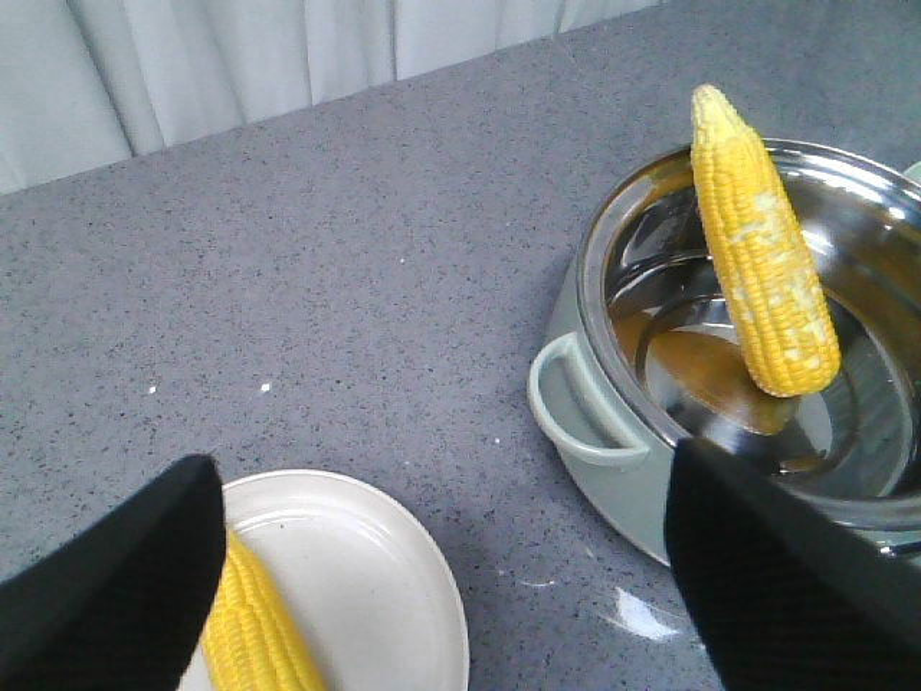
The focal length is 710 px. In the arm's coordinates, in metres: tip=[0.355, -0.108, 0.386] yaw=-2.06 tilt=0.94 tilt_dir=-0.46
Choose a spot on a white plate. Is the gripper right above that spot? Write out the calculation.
White plate: at (390, 577)
Spot straight below the gripper: (445, 674)
Gap right in the picture ≈ -0.029 m
Gap up in the picture ≈ 0.047 m
Picture right, in the arm's axes = (cos(yaw), sin(yaw)) = (cos(-2.06), sin(-2.06)) = (-0.470, -0.883)
Picture up, in the arm's axes = (-sin(yaw), cos(yaw)) = (0.883, -0.470)
Move = gap right × picture right + gap up × picture up = -0.029 × (-0.470, -0.883) + 0.047 × (0.883, -0.470) = (0.055, 0.004) m
Goal = tip + move = (0.355, -0.108) + (0.055, 0.004) = (0.410, -0.104) m
Length of the move = √(0.055² + 0.004²) = 0.055 m
Lined up (within 0.02 m)? 0.055 ≥ 0.02, so no
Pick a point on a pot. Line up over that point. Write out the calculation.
Pot: at (605, 434)
Spot straight below the gripper: (445, 674)
Gap right in the picture ≈ 0.078 m
Gap up in the picture ≈ 0.098 m
Picture right, in the arm's axes = (cos(yaw), sin(yaw)) = (cos(-2.06), sin(-2.06)) = (-0.470, -0.883)
Picture up, in the arm's axes = (-sin(yaw), cos(yaw)) = (0.883, -0.470)
Move = gap right × picture right + gap up × picture up = 0.078 × (-0.470, -0.883) + 0.098 × (0.883, -0.470) = (0.050, -0.115) m
Goal = tip + move = (0.355, -0.108) + (0.050, -0.115) = (0.405, -0.223) m
Length of the move = √(0.050² + (-0.115)²) = 0.125 m
Lined up before the move (within 0.02 m)? 0.125 ≥ 0.02, so no
